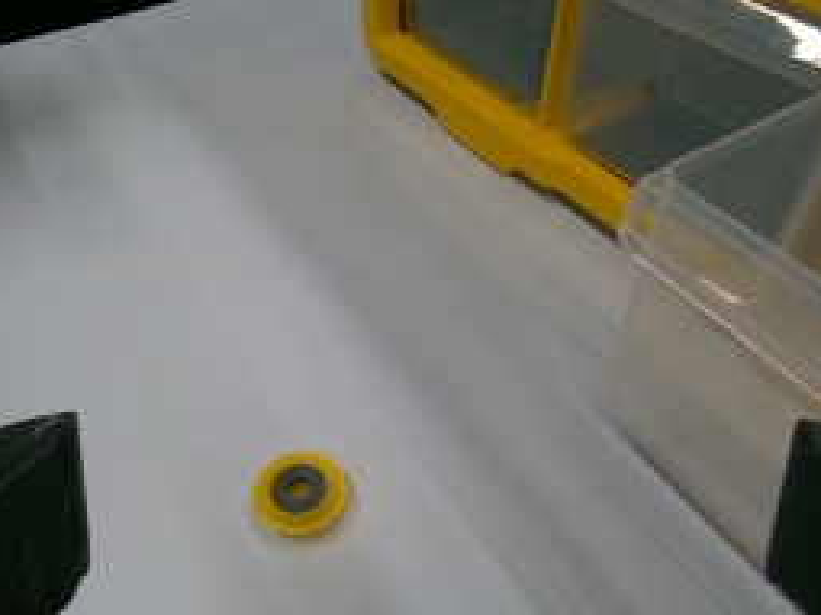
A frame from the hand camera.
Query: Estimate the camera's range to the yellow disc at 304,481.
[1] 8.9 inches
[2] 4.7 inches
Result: 1
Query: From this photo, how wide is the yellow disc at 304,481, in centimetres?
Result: 2.9 centimetres
